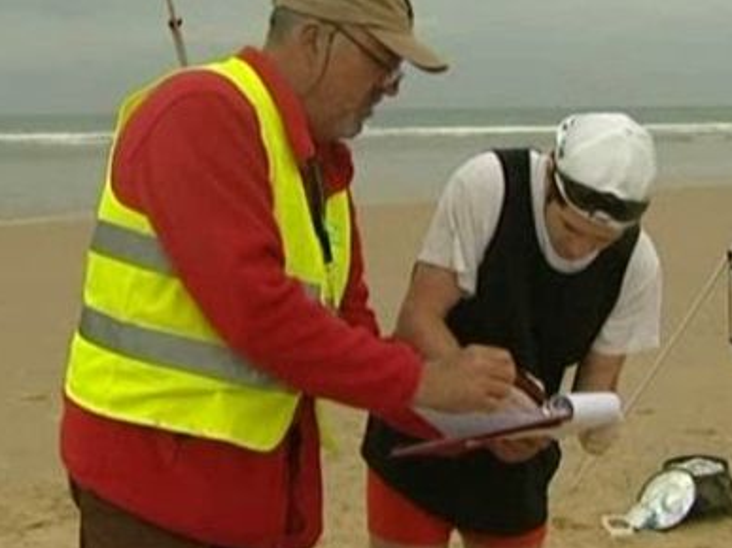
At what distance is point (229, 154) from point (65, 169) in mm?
24872

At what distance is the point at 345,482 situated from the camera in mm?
6825

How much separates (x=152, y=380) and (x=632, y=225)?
1241 millimetres

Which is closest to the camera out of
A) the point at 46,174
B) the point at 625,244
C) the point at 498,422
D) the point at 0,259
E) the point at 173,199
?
the point at 173,199

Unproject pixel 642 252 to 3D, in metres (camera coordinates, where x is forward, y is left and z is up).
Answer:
(3.59, -0.60, 0.05)

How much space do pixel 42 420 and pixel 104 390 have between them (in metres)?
5.57

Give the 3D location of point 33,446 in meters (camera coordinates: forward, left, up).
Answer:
(7.58, 1.50, -0.78)

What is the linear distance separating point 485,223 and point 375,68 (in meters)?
0.87

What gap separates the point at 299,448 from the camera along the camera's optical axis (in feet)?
9.26

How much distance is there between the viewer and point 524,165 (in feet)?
11.3

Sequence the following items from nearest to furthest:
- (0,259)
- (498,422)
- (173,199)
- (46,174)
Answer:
(173,199) < (498,422) < (0,259) < (46,174)

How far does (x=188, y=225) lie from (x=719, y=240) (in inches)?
496

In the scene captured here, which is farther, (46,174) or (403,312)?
(46,174)

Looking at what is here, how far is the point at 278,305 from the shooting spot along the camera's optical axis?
8.08ft

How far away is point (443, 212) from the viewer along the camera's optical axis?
348 centimetres

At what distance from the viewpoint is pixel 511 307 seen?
3.50 m

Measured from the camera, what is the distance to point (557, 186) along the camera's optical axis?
11.0 feet

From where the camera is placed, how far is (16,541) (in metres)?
6.20

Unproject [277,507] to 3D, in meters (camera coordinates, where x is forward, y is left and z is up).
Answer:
(2.74, 0.15, -0.38)

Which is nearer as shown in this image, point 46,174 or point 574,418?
point 574,418

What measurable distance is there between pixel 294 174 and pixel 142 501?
0.57 meters

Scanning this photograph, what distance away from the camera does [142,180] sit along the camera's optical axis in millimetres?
2479
